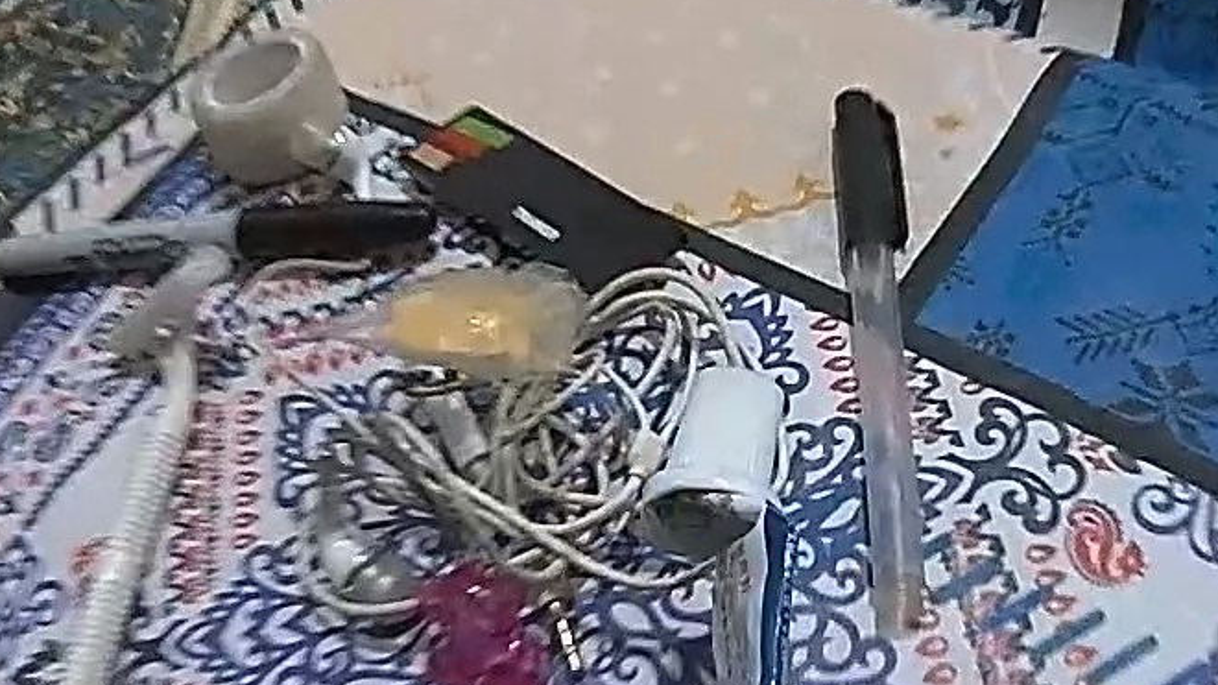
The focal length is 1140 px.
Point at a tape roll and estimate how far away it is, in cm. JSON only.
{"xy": [270, 100], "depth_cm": 24.1}
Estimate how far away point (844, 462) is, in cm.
20.4
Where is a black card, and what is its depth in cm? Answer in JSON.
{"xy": [536, 196], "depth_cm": 23.8}
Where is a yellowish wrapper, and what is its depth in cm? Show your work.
Location: (469, 325)
Opposite edges: (382, 324), (584, 324)
Span in pixels = 584 - 382 = 202 px
Real span: about 3.4 cm
Distance = focal length * real span / span in pixels = 1140 * 3.4 / 202 = 19.2 cm
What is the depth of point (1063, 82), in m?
0.26
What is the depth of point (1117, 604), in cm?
18.4
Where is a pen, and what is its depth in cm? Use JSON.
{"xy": [879, 360], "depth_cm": 21.4}
